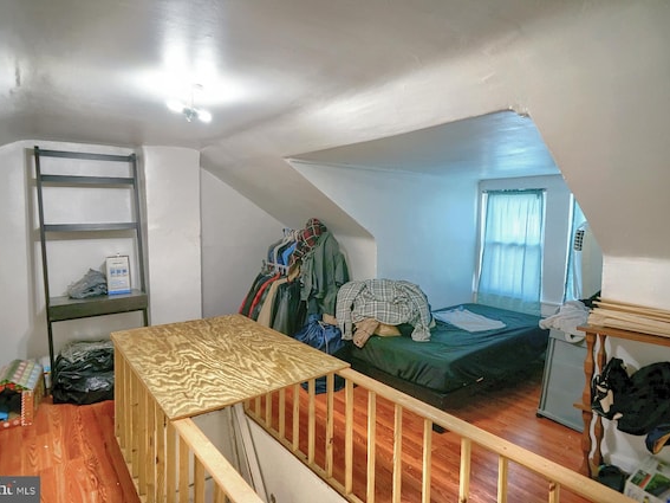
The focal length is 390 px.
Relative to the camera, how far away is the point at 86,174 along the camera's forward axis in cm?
343

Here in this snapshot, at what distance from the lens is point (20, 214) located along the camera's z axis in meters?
3.17

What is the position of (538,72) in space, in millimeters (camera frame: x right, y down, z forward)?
(731, -641, 1394)

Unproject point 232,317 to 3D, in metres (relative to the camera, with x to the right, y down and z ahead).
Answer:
(-0.73, 0.47, 2.74)

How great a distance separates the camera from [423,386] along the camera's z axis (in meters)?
2.75

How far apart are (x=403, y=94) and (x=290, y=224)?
2900 mm

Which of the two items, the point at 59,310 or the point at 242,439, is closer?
the point at 242,439

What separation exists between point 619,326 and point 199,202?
3.34 metres

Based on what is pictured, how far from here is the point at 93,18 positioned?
1.21 meters

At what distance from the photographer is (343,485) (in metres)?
1.84

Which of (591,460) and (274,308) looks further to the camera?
(274,308)

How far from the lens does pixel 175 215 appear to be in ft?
11.8

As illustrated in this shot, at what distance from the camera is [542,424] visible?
2.67 metres

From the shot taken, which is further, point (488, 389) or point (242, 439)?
point (488, 389)

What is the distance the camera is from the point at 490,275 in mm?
4558

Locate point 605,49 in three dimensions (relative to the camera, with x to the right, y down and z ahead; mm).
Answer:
(842, -628, 1205)

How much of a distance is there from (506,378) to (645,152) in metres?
2.21

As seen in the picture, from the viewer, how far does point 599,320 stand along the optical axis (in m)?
1.98

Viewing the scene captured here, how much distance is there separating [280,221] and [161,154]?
5.37 ft

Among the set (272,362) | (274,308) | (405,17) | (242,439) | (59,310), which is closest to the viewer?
(405,17)

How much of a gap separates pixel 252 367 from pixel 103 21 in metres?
1.48

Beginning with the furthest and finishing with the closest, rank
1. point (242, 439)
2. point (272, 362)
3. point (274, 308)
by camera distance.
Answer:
point (274, 308)
point (242, 439)
point (272, 362)

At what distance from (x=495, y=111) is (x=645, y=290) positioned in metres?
1.18
